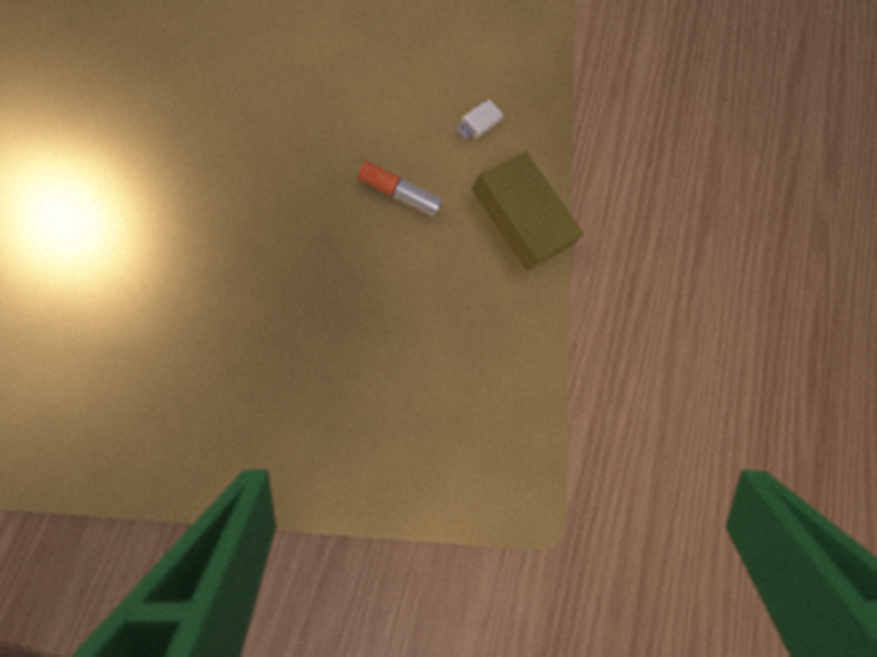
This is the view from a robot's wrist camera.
**Question:** would 30 cm of forward travel leave the gripper short of the battery
Write 1 for yes and 0 for no.
**Answer:** 0

**Question:** Forward gap along the gripper's pointing direction between gripper tips and point 153,62 (cm)?
**Answer:** 27.1

**Question:** Say how far the tool tip is from the block. In cm, please.
**Answer:** 24.8

**Question:** how far ahead along the gripper direction is the plug
In cm, please.
**Answer:** 28.7

**Question:** You're trying to reach point 350,190. Move left or right?
**Answer:** left

**Question:** Give me the side offset to the battery, measured from the fingertips. In cm, please.
**Answer:** 2.7 left

**Question:** how far is point 838,213 off the gripper centerline, left or right (cm)?
**Answer:** 24.6 right

**Question:** sideways + vertical offset from gripper axis to point 153,62
In cm, please.
**Answer:** 15.1 left; 4.1 up

